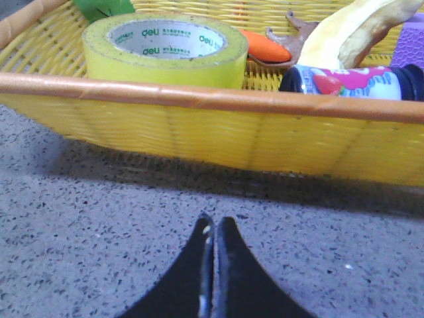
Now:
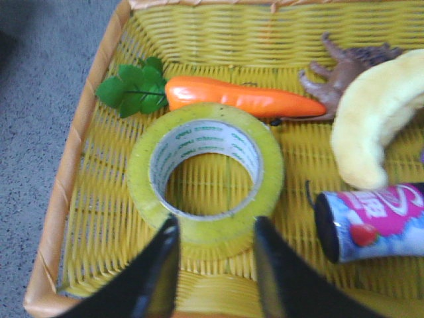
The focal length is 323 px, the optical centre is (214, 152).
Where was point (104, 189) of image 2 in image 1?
[54, 59]
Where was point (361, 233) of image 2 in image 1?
[325, 83]
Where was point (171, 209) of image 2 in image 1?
[124, 50]
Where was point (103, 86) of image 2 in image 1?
out of view
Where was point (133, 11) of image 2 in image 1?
out of view
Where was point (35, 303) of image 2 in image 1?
out of view
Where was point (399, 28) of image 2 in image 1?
hidden
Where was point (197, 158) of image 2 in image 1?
hidden
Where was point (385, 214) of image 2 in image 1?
[348, 73]
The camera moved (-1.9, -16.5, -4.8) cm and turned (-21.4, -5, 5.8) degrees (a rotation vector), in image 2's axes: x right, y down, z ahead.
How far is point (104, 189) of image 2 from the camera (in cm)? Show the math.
In image 1: (54, 59)
Lens distortion: small
With the camera's turn undone = (54, 59) rotated by (21.4, 5, -5.8) degrees = (45, -67)
Shift in y = -67 − 189 = -256 px
Pixels from centre = -67 − 152 = -219 px
Depth = (focal length × move down − pixels from centre × move ahead) / shift = (323 × (-16.5) − (-219) × (-4.8)) / (-256) = (-5329.5 − 1051.2) / (-256) = -6380.7 / (-256) = 24.9 cm
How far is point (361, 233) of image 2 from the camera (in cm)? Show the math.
In image 1: (325, 83)
Lens distortion: small
With the camera's turn undone = (325, 83) rotated by (21.4, 5, -5.8) degrees = (366, -84)
Shift in y = -84 − 233 = -317 px
Pixels from centre = -84 − 152 = -236 px
Depth = (focal length × move down − pixels from centre × move ahead) / shift = (323 × (-16.5) − (-236) × (-4.8)) / (-317) = (-5329.5 − 1132.8) / (-317) = -6462.3 / (-317) = 20.4 cm
